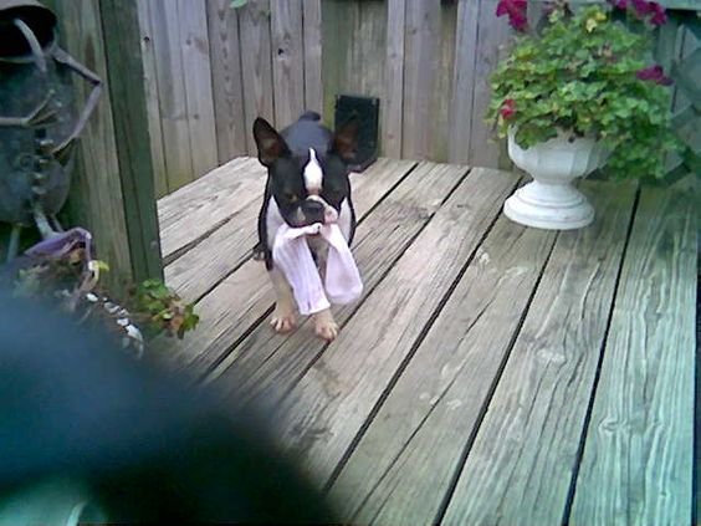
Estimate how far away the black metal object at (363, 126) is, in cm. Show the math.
Opposite edges: (356, 94), (356, 171)
Actual size ≈ 32.2 cm
Size in the image = 171 − 94 = 77 px
Focal length ≈ 830 px
Depth = focal length × actual size ÷ size in the image = 830 × 32.2 ÷ 77 = 347.1 cm
